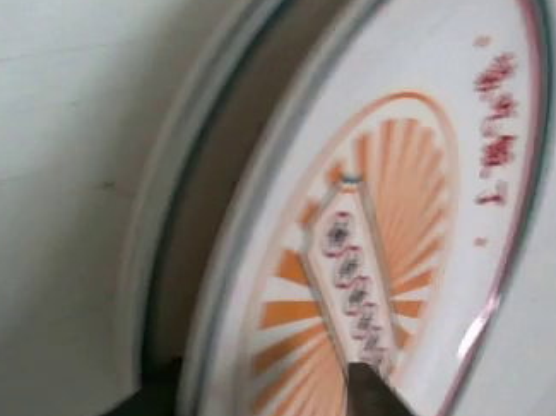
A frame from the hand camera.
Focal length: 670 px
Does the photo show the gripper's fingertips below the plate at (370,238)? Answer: yes
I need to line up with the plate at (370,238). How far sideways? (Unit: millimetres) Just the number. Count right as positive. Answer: 24
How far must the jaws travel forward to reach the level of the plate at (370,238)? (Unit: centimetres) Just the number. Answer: 3.7
